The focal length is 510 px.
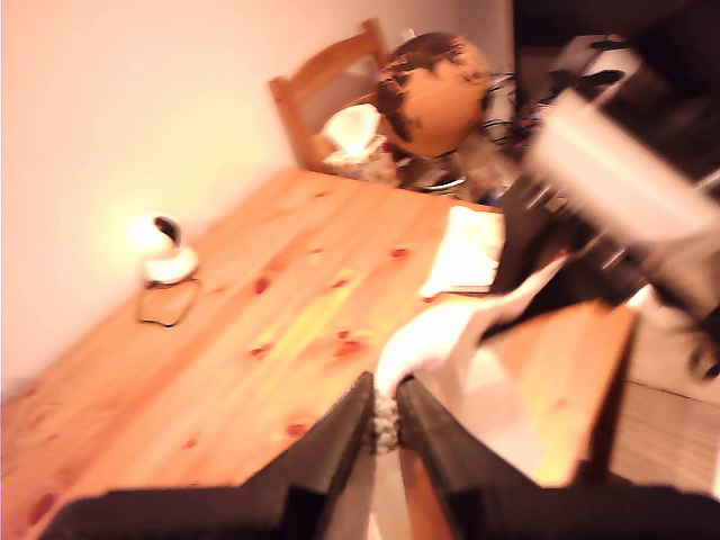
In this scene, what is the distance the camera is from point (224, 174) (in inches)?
38.81

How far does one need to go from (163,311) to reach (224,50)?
1.558 feet

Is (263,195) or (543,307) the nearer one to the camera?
(543,307)

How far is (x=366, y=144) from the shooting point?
1095mm

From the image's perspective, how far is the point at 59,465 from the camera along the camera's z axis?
0.662 meters

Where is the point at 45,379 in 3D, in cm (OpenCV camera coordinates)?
(-49.7, 15.3, 78.0)

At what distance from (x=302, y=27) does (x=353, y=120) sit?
20.8 cm

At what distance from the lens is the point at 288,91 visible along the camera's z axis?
104.1cm

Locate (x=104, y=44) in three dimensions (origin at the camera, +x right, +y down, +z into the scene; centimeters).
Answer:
(-39.2, -34.5, 74.7)

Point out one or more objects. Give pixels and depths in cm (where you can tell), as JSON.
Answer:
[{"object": "tea towel", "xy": [450, 333]}, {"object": "globe", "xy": [433, 80], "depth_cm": 98.1}]

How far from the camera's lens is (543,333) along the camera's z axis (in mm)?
648

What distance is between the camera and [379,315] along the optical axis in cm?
73.0

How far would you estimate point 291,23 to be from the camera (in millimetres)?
1015

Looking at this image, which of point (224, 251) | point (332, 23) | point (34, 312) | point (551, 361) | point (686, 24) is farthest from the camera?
point (332, 23)

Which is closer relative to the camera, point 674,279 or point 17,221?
point 674,279

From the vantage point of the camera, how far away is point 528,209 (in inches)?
9.86

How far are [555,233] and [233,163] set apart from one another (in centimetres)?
85.4
